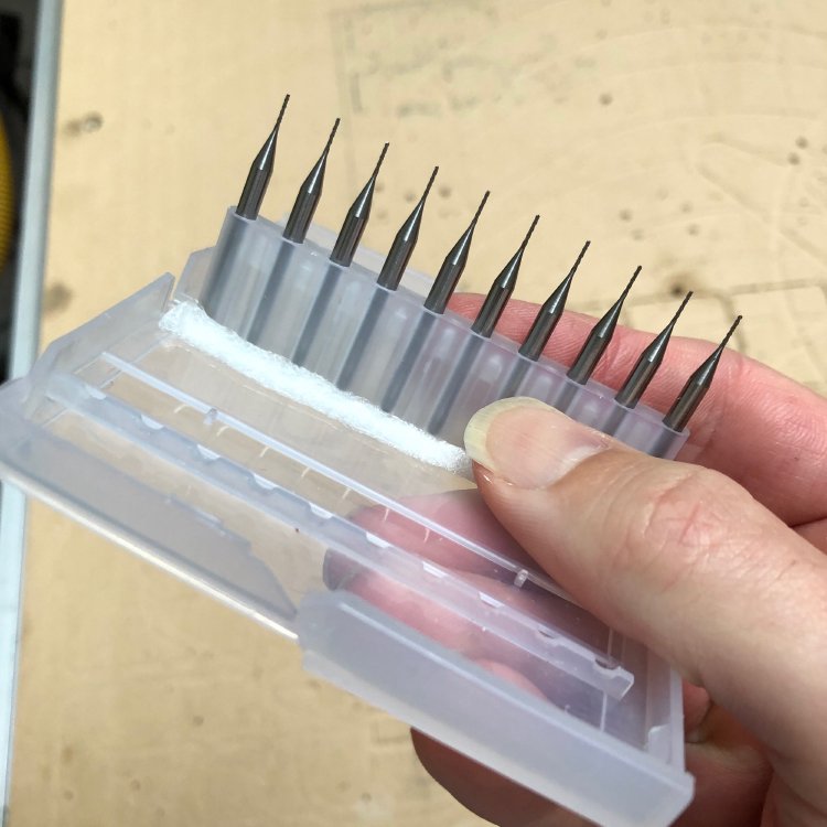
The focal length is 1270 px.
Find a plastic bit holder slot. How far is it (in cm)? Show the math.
Pixel: (394, 343)
Opposite edges: (195, 277), (676, 449)
Apparent size = √((676 − 195)² + (449 − 277)²) = 511 px
Physical size ≈ 6.8 cm
Depth = focal length × physical size / apparent size = 1270 × 6.8 / 511 = 16.9 cm
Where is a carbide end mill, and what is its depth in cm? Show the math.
Pixel: (309, 196)
Opposite edges: (291, 240), (337, 118)
Apparent size = √((337 − 291)² + (240 − 118)²) = 130 px
Physical size ≈ 1.7 cm
Depth = focal length × physical size / apparent size = 1270 × 1.7 / 130 = 16.6 cm
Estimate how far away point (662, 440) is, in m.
0.169
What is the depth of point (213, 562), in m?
0.144
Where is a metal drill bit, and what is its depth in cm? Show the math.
Pixel: (291, 235)
Opposite edges: (251, 341), (337, 118)
Apparent size = √((337 − 251)² + (341 − 118)²) = 239 px
Physical size ≈ 3.1 cm
Depth = focal length × physical size / apparent size = 1270 × 3.1 / 239 = 16.5 cm
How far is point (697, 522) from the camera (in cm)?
14.8
